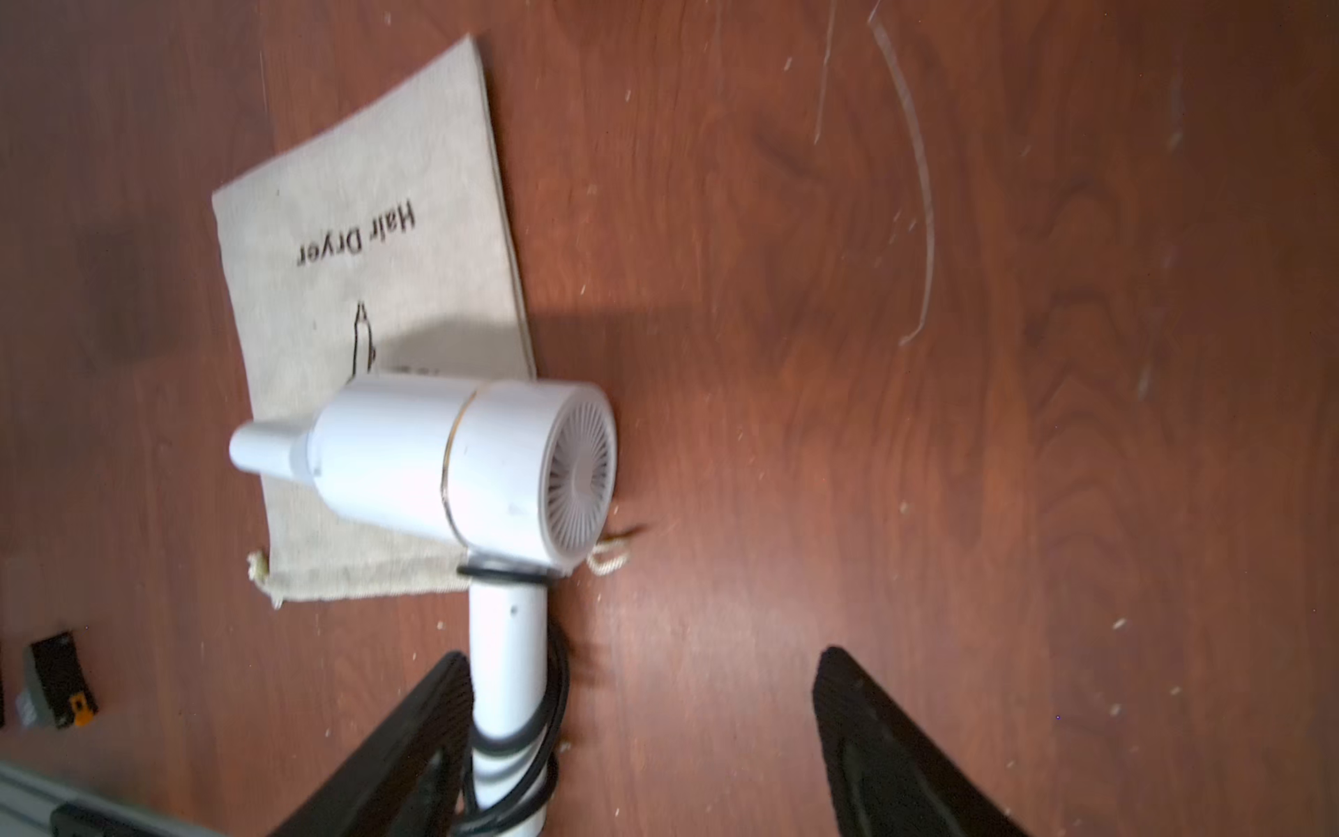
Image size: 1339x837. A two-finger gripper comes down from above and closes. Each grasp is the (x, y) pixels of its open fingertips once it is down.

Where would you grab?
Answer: [[430, 343], [436, 548]]

